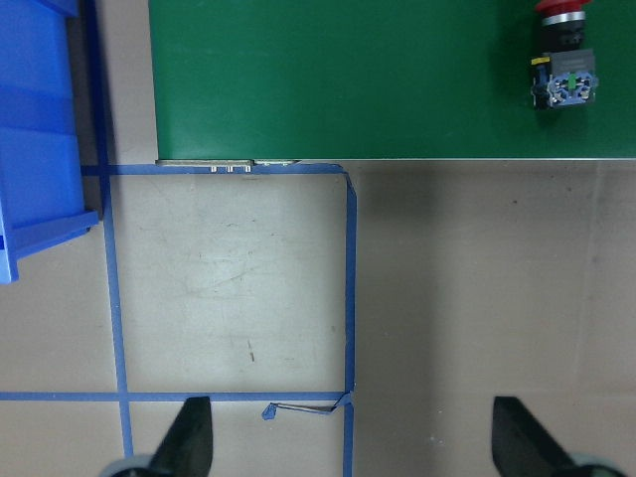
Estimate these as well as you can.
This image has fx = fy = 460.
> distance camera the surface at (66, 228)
15.4 inches
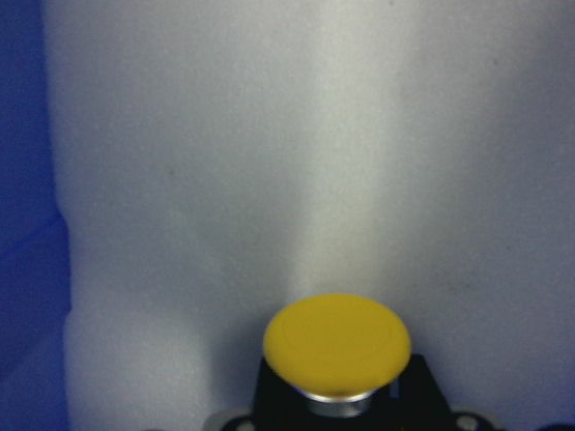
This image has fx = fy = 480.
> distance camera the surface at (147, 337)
6.3 inches
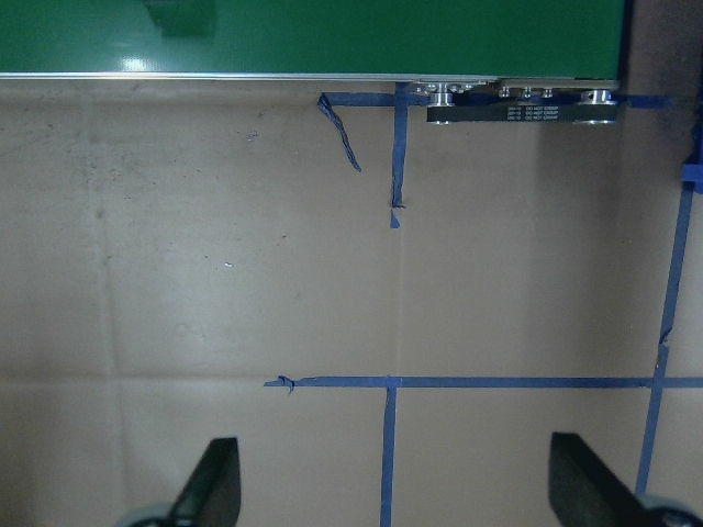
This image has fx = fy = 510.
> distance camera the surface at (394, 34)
12.7 inches
